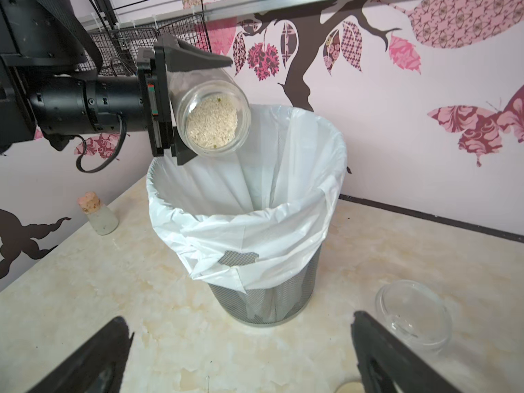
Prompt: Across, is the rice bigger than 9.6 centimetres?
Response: no

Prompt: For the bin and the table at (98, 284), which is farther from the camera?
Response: the table

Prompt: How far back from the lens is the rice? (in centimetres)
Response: about 25.1 centimetres

